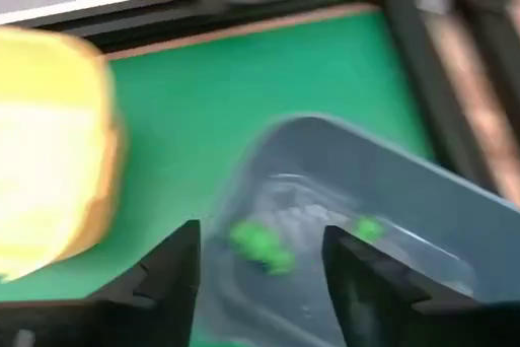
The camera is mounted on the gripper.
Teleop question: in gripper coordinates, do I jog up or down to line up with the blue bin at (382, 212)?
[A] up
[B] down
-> B
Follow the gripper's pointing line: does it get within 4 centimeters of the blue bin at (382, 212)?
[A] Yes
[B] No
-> B
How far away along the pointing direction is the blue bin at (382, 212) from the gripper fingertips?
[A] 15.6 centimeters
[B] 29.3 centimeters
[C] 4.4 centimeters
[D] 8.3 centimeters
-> D
